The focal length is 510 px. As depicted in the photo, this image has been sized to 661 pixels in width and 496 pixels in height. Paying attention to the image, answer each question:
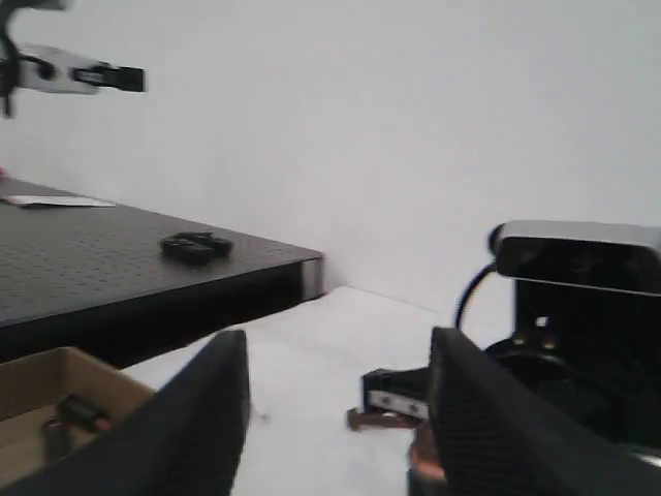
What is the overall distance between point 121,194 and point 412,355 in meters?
0.900

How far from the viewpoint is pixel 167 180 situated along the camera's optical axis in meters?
1.155

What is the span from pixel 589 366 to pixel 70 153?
139.6 centimetres

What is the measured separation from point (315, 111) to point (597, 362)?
0.748 m

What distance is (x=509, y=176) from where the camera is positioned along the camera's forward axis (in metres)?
0.745

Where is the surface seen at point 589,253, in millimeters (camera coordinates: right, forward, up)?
(109, 218, -12)

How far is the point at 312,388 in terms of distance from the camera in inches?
21.02

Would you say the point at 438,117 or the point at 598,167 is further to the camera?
the point at 438,117

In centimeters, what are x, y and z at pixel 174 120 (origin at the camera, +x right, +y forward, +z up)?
(-34.1, 111.2, 23.0)

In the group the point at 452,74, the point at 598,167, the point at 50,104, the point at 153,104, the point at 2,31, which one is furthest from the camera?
the point at 50,104

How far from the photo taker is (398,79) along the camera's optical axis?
0.819 m

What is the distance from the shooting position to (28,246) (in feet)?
2.472

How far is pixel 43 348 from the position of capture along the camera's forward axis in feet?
1.675

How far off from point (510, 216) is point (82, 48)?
108.8 centimetres

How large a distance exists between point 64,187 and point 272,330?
983 mm

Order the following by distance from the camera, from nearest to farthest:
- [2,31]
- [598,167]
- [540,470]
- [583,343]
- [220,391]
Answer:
1. [540,470]
2. [220,391]
3. [583,343]
4. [2,31]
5. [598,167]

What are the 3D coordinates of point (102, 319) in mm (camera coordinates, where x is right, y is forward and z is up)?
(-250, 563, -103)

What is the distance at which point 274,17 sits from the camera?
0.932 meters

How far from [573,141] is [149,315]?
596mm

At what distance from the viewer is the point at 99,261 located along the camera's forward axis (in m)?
0.717

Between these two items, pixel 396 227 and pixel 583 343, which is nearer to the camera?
pixel 583 343

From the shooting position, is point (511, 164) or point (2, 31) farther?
point (511, 164)

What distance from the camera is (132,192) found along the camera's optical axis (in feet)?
4.036
